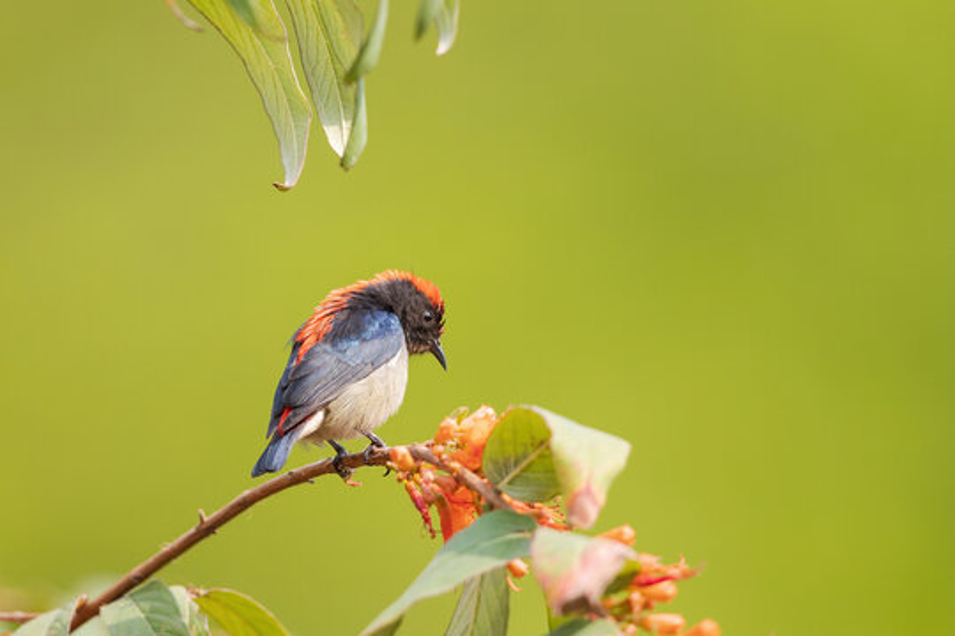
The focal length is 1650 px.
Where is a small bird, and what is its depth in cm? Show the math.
Position in the image: (352, 364)
Edge pixels: (257, 476), (423, 280)
Size in pixels = √((423 - 257)² + (476 - 280)²) = 257 px
Real size ≈ 7.8 cm
Depth = focal length × real size / size in pixels = 1650 × 7.8 / 257 = 50.1 cm
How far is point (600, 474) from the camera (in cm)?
28.1
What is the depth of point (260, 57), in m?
0.34
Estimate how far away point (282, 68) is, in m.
0.34
